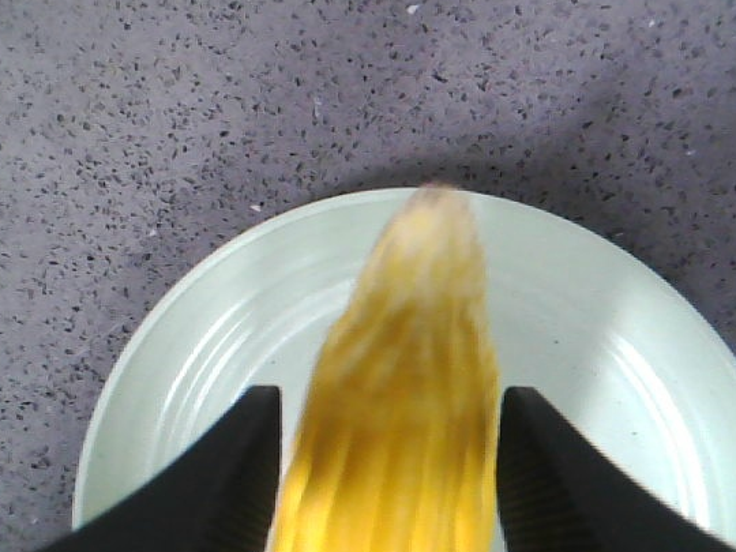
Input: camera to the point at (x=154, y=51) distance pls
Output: about 22.3 cm
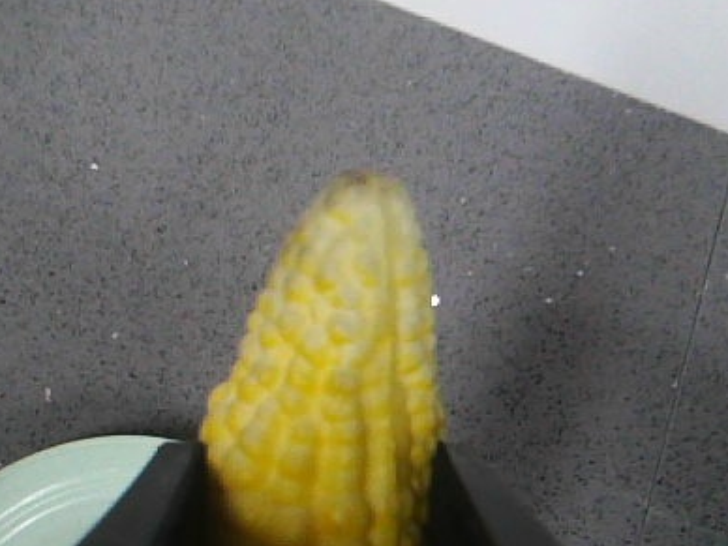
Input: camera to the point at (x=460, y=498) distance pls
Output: about 10.0 cm
